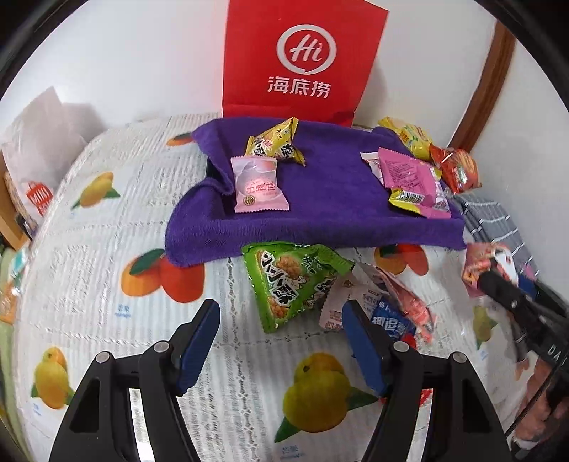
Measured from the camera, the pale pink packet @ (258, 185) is 22 centimetres away.
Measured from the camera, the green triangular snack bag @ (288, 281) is 15 centimetres away.
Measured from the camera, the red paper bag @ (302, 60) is 22 centimetres away.
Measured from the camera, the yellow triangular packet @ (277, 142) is 24 centimetres away.
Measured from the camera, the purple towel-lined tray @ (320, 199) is 24 centimetres away.
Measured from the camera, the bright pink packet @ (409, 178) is 25 centimetres away.
